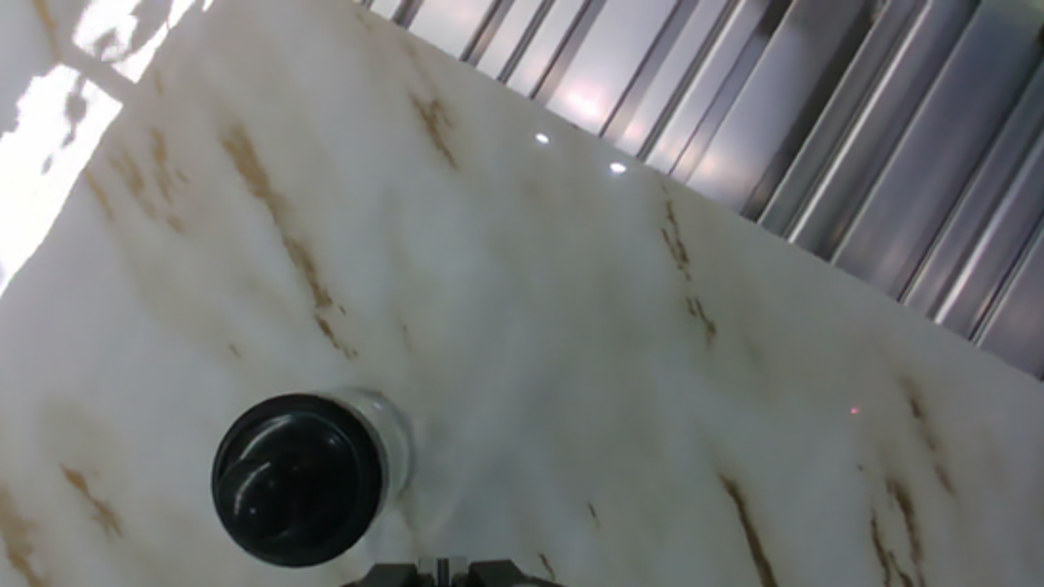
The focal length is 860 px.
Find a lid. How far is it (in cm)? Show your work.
Position in the image: (297, 457)
Opposite edges: (297, 394), (297, 566)
Span in pixels = 566 - 394 = 172 px
Physical span ≈ 6.3 cm
Distance = focal length × physical span / span in pixels = 860 × 6.3 / 172 = 31.5 cm
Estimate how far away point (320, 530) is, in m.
0.304
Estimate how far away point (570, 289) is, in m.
0.430
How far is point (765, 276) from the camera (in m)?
0.427
